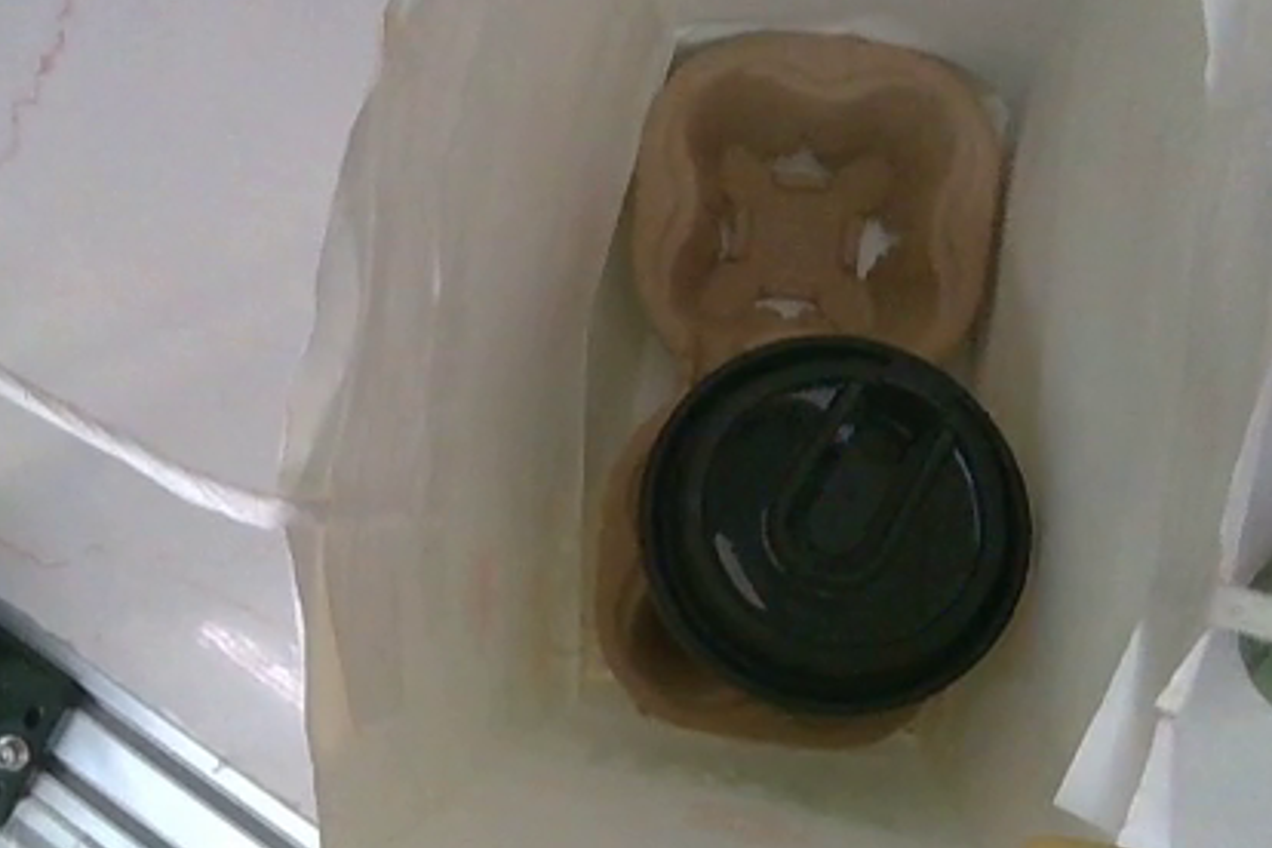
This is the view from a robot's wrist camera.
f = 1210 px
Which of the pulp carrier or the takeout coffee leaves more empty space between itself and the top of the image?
the takeout coffee
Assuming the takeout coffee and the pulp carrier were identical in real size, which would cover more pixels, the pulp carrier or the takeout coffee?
the takeout coffee
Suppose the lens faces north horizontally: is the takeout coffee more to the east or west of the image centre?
east
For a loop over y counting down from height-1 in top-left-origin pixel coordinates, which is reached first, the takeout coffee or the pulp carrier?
the takeout coffee
